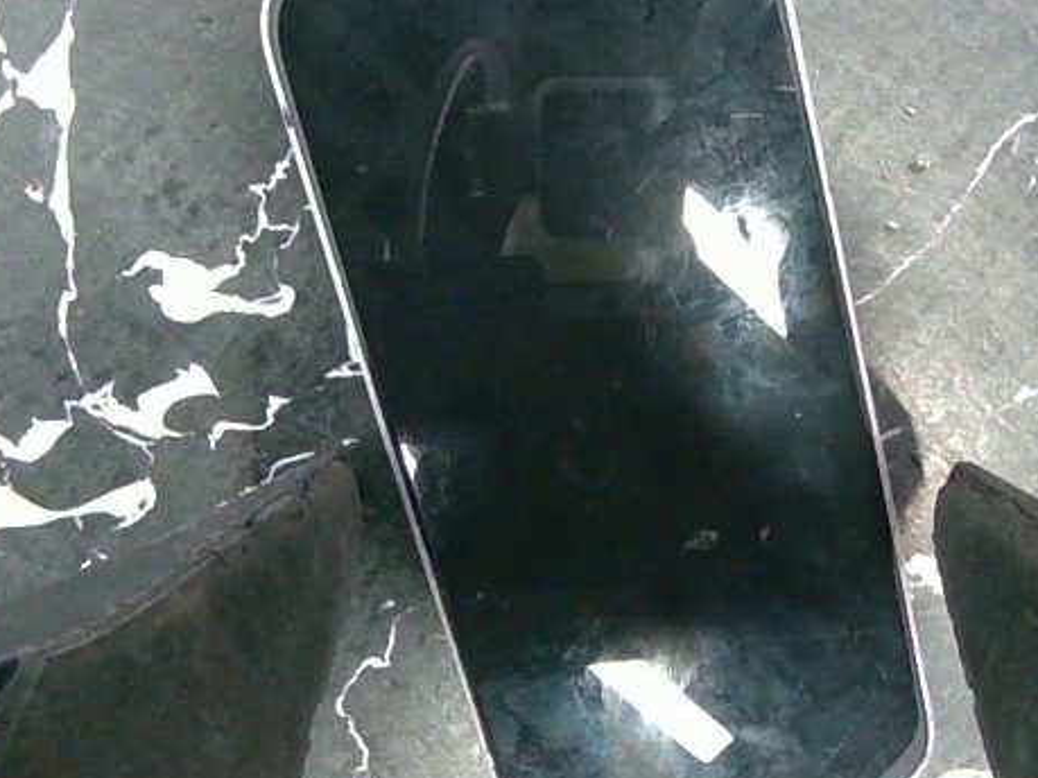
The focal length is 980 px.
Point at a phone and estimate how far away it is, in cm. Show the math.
Position in the image: (539, 64)
Opposite edges: (378, 426), (850, 312)
Apparent size = √((850 - 378)² + (426 - 312)²) = 486 px
True size ≈ 7.2 cm
Distance from the camera = focal length · true size / apparent size = 980 · 7.2 / 486 = 14.5 cm
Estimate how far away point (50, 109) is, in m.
0.138
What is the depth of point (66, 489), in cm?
14.7
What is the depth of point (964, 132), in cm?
14.9
